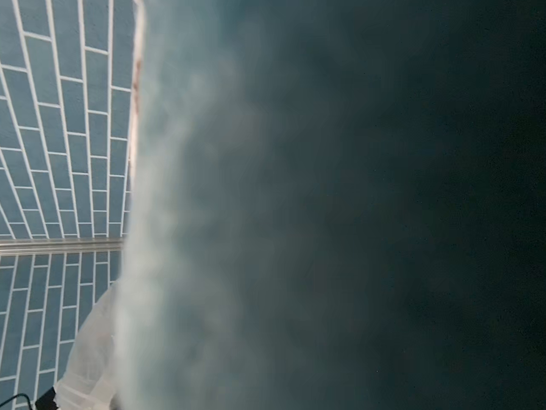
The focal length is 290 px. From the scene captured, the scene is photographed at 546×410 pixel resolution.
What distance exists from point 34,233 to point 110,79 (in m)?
0.567

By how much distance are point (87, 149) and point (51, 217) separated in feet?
0.935

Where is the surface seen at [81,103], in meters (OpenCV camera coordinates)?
(-0.371, -0.182, 0.524)

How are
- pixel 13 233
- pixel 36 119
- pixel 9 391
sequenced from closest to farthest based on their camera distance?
pixel 36 119, pixel 9 391, pixel 13 233

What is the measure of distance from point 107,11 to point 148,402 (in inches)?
20.65

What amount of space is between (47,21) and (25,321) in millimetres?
697

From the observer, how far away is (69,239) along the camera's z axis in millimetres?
838

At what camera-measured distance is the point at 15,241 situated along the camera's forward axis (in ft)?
2.503

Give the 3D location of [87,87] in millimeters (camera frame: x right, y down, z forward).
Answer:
(-343, -202, 503)

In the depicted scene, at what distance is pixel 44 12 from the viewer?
399 mm

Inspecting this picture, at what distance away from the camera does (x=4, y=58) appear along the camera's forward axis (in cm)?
42.3

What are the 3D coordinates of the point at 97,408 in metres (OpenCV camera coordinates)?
(-0.171, 0.185, 0.257)

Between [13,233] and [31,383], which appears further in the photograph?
[13,233]

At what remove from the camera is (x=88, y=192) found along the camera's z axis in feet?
2.348

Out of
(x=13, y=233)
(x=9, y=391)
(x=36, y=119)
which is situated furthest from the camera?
(x=13, y=233)

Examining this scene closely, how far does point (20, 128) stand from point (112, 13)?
0.296 m

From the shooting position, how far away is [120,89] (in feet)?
1.734

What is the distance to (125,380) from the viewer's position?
0.090m

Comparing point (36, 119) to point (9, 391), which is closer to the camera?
point (36, 119)

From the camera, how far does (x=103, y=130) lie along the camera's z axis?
0.584m

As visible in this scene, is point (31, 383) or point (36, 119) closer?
point (36, 119)

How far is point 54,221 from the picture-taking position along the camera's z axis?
76.4 cm
